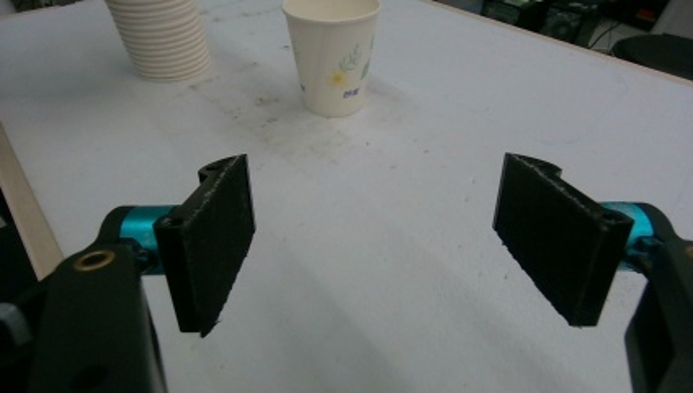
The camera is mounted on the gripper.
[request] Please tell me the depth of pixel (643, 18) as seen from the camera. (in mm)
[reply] 2007 millimeters
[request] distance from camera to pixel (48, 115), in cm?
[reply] 29 centimeters
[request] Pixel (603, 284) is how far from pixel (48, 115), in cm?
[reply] 38 centimeters
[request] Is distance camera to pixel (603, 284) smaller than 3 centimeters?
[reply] Nope
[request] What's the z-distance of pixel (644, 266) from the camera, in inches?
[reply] 3 inches
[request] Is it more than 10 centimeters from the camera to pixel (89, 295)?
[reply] Nope
